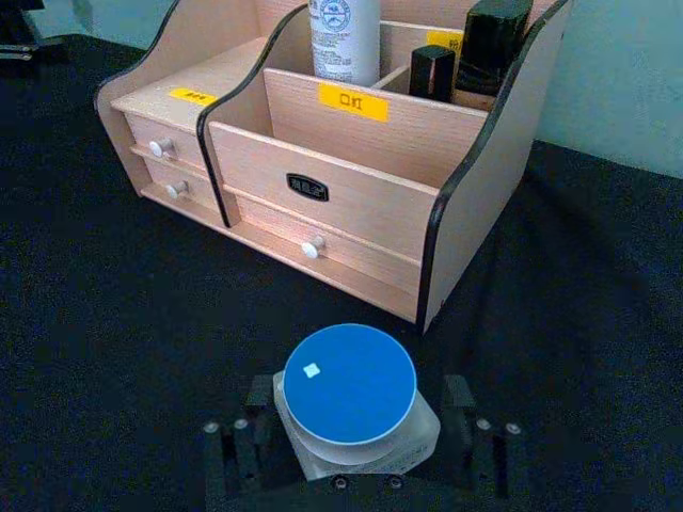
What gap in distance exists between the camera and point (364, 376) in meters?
0.165

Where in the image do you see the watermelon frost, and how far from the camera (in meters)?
(349,385), 0.163 meters

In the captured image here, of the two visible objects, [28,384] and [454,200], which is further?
[28,384]

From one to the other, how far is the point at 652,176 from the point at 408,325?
25.4cm

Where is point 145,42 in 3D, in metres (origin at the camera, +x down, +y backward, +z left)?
(-0.348, -0.676, 0.314)

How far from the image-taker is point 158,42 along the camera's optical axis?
331mm

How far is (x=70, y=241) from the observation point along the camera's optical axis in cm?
32.9

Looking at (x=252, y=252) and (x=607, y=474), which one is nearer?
(x=607, y=474)

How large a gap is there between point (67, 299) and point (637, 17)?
1.497 feet

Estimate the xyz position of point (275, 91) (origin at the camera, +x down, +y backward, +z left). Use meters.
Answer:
(-0.115, -0.293, 0.044)

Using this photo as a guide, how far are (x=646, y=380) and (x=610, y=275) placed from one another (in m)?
0.075

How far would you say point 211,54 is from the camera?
1.232 feet

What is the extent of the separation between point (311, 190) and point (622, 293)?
0.200 meters

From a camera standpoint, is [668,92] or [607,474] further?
[668,92]

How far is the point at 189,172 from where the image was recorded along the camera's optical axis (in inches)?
12.39

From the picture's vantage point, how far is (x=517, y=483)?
0.379 ft

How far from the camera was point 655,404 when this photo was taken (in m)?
0.206

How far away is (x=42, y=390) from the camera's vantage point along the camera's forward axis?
0.769 ft
